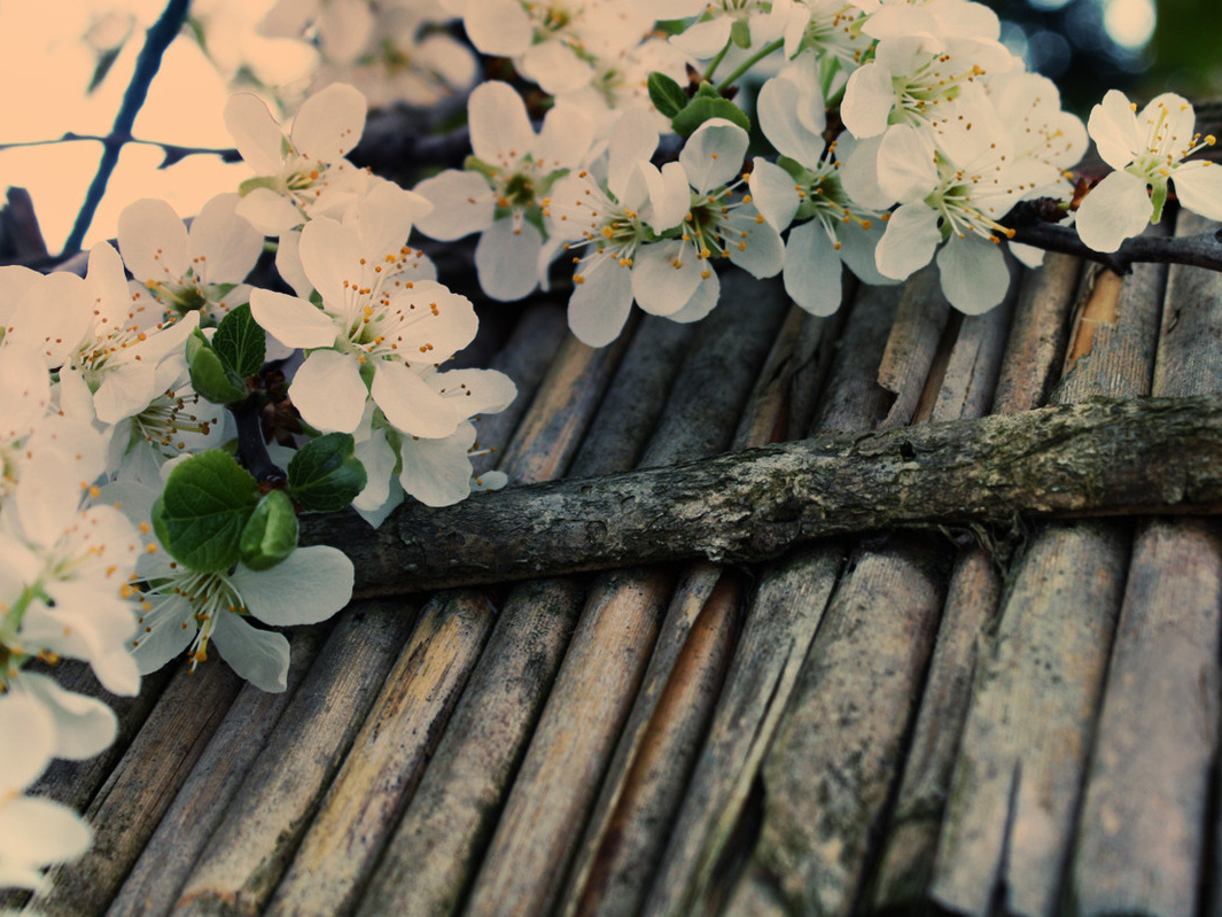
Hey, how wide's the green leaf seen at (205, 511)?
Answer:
18 mm
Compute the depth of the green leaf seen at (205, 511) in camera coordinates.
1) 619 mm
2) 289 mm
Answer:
2)
